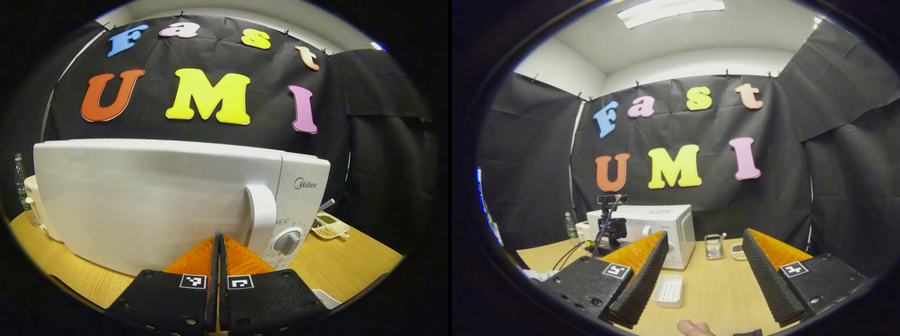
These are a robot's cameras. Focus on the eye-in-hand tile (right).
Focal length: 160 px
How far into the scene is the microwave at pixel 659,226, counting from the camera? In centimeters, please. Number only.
49
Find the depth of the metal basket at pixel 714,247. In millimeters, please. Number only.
582
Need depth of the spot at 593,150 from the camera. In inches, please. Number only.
45
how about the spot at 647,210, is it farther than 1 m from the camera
no
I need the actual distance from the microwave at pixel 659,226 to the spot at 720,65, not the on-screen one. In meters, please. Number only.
1.64
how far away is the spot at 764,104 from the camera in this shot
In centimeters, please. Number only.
88
